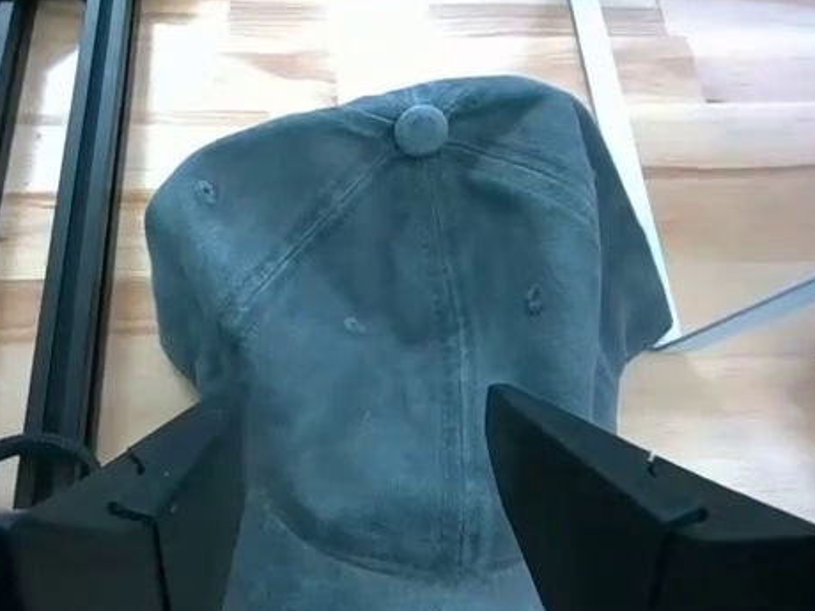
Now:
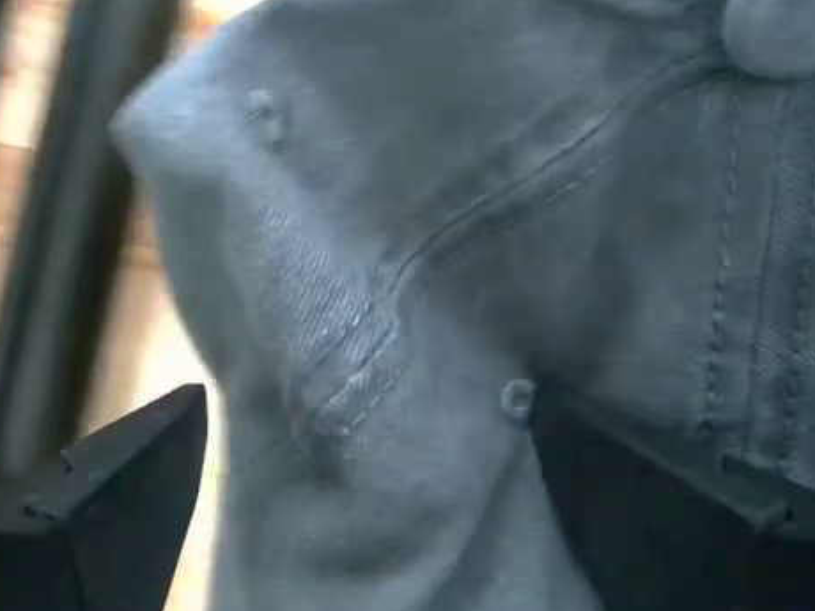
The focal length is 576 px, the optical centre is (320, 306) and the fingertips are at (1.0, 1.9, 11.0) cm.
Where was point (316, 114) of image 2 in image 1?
[230, 189]
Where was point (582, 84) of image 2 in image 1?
[351, 163]
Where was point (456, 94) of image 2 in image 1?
[293, 174]
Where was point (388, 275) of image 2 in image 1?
[270, 267]
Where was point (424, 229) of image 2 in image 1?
[290, 244]
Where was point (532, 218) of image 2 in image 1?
[343, 227]
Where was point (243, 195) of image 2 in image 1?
[194, 232]
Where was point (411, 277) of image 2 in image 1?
[285, 269]
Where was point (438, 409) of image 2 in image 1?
[294, 321]
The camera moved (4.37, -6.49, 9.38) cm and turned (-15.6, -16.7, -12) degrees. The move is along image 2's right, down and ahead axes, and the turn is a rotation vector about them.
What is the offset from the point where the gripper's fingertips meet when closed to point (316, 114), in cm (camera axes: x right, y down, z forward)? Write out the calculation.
Match in image 1: (230, 189)
Lens distortion: small
Corrected for the turn = (230, 189) rotated by (15.6, 16.7, 12) degrees = (446, 11)
Disparity in x = 446 − 316 = 130 px
Pixels from centre = 446 − 320 = 126 px
Depth = (focal length × move right − pixels from centre × move ahead) / disparity = (576 × 4.37 − 126 × 9.38) / 130 = (2517.12 − 1181.88) / 130 = 1335.24 / 130 = 10.3 cm
Right of the camera = (x − centre x) × depth / focal length = (316 − 320) × 10.3 / 576 = -0.1 cm
Down from the camera = (y − centre y) × depth / focal length = (114 − 306) × 10.3 / 576 = -3.4 cm
Offset = (right, down, depth) − fingertips = (-0.1, -3.4, 10.3) − (1.0, 1.9, 11.0) = (-1.1, -5.3, -0.7) cm
Between the fingers? no
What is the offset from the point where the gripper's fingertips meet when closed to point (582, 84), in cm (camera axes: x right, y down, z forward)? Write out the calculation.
Match in image 1: (351, 163)
Lens distortion: small
Corrected for the turn = (351, 163) rotated by (15.6, 16.7, 12) degrees = (596, -7)
Disparity in y = -7 − 84 = -91 px
Pixels from centre = -7 − 306 = -313 px
Depth = (focal length × move down − pixels from centre × move ahead) / disparity = (576 × (-6.49) − (-313) × 9.38) / (-91) = (-3738.24 − (-2935.94)) / (-91) = -802.3 / (-91) = 8.8 cm
Right of the camera = (x − centre x) × depth / focal length = (582 − 320) × 8.8 / 576 = 4.0 cm
Down from the camera = (y − centre y) × depth / focal length = (84 − 306) × 8.8 / 576 = -3.4 cm
Offset = (right, down, depth) − fingertips = (4.0, -3.4, 8.8) − (1.0, 1.9, 11.0) = (3.0, -5.3, -2.2) cm
Between the fingers? no
